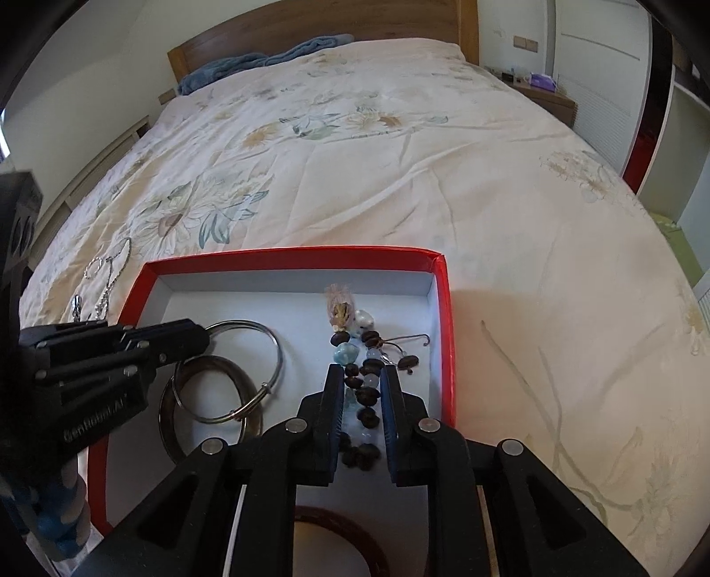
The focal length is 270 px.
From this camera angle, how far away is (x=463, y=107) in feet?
1.107

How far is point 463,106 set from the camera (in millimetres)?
343

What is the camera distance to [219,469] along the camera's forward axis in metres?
0.053

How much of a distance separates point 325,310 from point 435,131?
25.7 cm

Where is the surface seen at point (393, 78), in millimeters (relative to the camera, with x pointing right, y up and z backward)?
(81, 571, -524)

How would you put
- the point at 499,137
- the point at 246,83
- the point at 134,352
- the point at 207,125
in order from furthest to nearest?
the point at 246,83 → the point at 207,125 → the point at 499,137 → the point at 134,352

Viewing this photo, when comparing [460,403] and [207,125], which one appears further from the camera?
[207,125]

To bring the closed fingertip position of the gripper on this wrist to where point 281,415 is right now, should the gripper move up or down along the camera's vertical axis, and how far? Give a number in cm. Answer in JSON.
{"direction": "down", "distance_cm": 2.3}

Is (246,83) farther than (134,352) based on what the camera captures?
Yes

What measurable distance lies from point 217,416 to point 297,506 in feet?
0.223

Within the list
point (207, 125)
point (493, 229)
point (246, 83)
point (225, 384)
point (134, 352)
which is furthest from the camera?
point (246, 83)

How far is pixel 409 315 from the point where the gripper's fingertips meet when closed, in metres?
0.044

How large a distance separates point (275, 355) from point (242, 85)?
1186 millimetres

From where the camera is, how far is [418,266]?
13.7 centimetres

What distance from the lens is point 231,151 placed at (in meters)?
0.334

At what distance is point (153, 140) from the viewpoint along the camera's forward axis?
0.688 metres

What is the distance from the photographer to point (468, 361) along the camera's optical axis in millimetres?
129

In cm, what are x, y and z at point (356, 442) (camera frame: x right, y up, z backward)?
(-0.3, -6.7, -12.0)

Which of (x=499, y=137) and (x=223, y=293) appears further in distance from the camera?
(x=499, y=137)

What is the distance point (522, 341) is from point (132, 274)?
348 millimetres

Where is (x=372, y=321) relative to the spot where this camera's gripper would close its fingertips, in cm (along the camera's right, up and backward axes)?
(0.5, 2.6, -1.9)

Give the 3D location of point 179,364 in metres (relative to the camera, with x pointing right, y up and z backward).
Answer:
(-0.117, -0.040, -0.145)

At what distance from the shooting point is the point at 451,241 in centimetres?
16.7

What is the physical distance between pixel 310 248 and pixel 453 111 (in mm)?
360

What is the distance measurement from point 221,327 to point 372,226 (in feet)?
0.404

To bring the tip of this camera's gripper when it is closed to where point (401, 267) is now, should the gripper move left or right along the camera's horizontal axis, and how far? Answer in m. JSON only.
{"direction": "right", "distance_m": 0.019}

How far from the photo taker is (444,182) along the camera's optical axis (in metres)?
0.198
